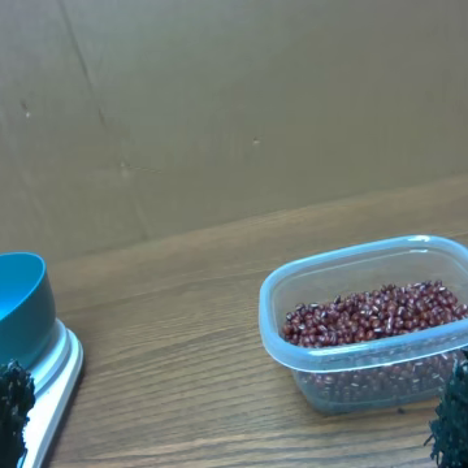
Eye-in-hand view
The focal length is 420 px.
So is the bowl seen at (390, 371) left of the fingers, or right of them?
right
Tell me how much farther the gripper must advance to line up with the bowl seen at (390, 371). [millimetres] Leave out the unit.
131
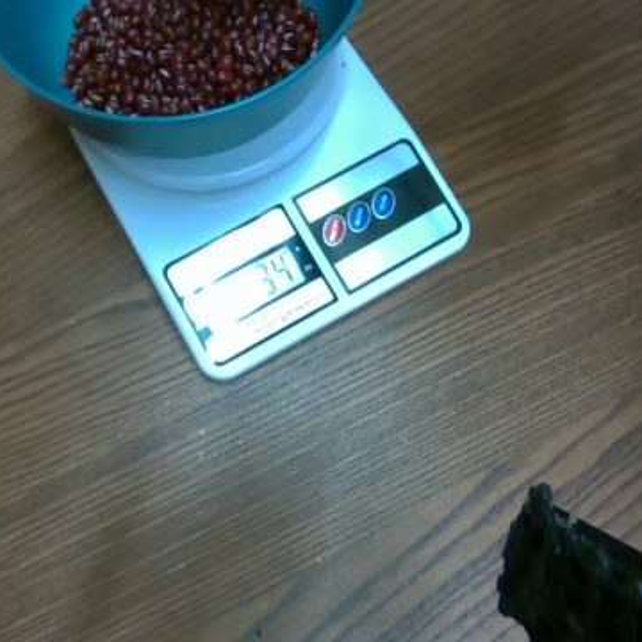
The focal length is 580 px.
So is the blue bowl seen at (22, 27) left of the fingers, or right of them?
left
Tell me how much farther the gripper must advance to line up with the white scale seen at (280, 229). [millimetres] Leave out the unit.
205
